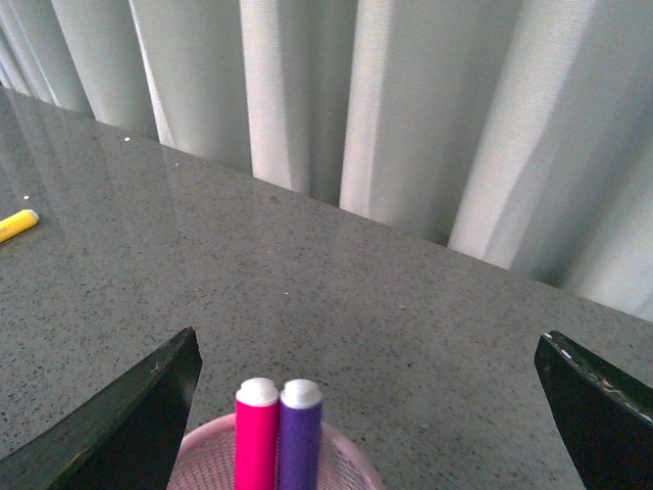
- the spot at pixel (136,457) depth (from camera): 7 centimeters
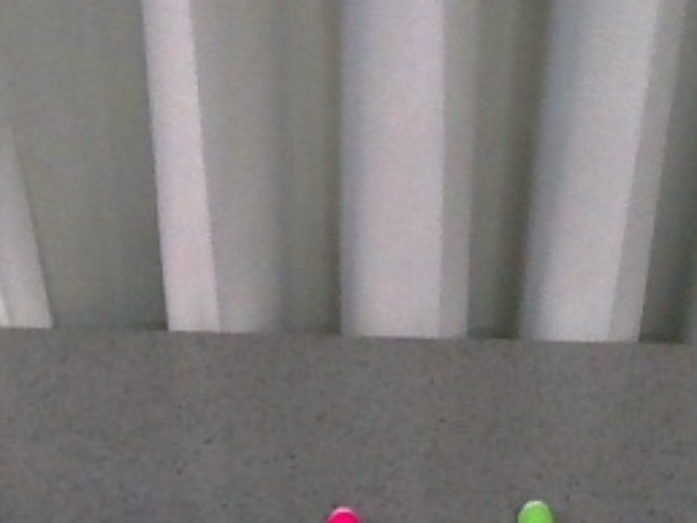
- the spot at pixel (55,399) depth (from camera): 59 centimeters
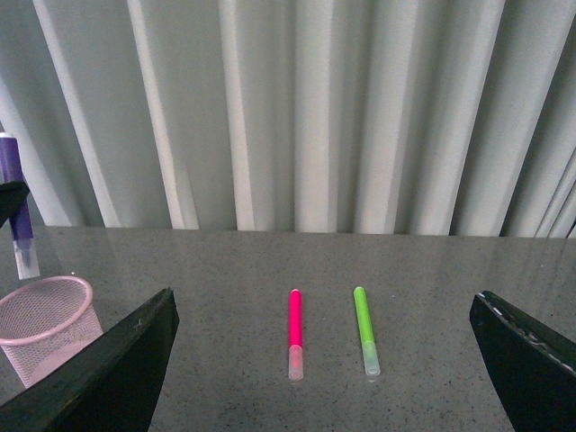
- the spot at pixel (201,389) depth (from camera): 37 centimeters
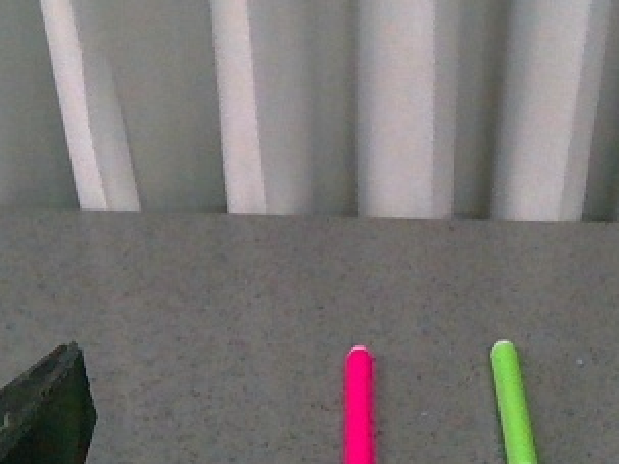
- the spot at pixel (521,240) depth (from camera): 62 centimeters
